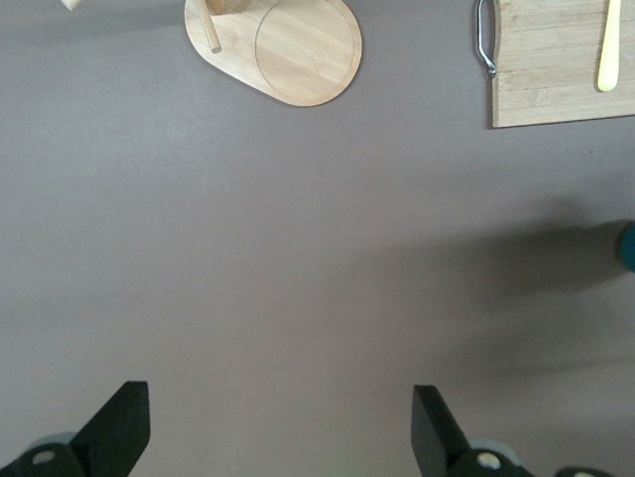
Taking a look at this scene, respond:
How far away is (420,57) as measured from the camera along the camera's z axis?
55.2 centimetres

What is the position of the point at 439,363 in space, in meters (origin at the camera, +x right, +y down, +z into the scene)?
(0.173, 0.178, 0.638)

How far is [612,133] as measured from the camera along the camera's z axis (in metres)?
0.576

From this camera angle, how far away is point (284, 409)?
650mm

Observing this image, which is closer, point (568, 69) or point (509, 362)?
point (568, 69)

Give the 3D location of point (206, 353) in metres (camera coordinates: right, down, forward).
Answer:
(-0.158, 0.164, 0.630)

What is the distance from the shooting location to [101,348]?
2.051 feet

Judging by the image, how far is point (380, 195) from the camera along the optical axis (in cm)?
58.7

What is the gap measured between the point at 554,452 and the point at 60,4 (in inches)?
35.88

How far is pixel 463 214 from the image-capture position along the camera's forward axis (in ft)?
1.950

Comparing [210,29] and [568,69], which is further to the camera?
[568,69]

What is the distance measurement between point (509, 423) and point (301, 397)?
310 mm

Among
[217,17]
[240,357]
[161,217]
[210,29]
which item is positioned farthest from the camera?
[240,357]

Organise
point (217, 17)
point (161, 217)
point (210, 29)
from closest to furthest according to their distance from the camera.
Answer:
point (210, 29) < point (217, 17) < point (161, 217)

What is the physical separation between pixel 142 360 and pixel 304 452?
274mm

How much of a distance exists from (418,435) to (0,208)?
2.102 feet

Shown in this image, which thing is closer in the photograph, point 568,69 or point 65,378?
point 568,69

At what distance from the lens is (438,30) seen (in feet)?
1.793

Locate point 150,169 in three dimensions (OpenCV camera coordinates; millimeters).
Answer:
(-216, -90, 575)

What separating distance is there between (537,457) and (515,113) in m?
0.506

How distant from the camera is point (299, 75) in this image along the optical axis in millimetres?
546

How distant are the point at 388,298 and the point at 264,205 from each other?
21.1cm

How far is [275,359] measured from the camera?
63.3 cm
